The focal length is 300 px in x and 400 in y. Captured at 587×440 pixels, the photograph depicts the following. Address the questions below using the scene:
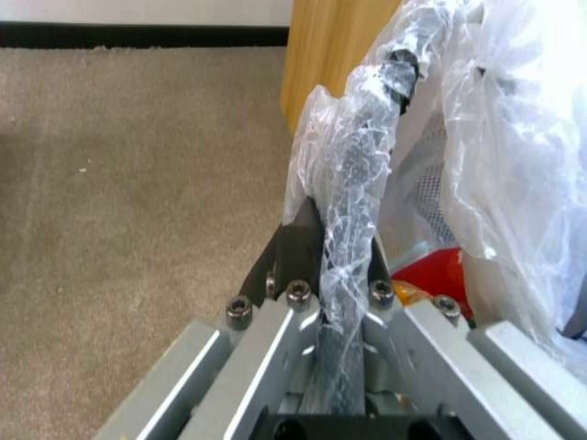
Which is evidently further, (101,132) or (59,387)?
(101,132)

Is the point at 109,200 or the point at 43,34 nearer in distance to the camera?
the point at 109,200

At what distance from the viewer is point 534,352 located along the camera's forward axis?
73mm

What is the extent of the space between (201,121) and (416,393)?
2.426ft

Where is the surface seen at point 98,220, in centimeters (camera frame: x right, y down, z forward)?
(-35.6, -0.1, 54.5)

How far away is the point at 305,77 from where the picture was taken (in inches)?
26.72

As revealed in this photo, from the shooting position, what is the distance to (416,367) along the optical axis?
0.267 ft

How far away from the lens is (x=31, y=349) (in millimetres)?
421

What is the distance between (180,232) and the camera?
567mm

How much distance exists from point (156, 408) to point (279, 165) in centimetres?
66.4

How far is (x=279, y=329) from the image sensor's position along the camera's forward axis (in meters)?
0.081

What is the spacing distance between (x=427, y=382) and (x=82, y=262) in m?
0.575

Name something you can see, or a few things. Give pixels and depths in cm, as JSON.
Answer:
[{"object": "trash bin", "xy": [367, 140], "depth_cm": 10.0}]

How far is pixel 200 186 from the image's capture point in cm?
63.5

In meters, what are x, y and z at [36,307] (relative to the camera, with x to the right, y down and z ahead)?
(-0.392, 0.099, 0.451)

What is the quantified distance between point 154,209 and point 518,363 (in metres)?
0.605

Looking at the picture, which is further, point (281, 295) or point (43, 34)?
point (43, 34)

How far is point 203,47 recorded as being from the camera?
0.904m
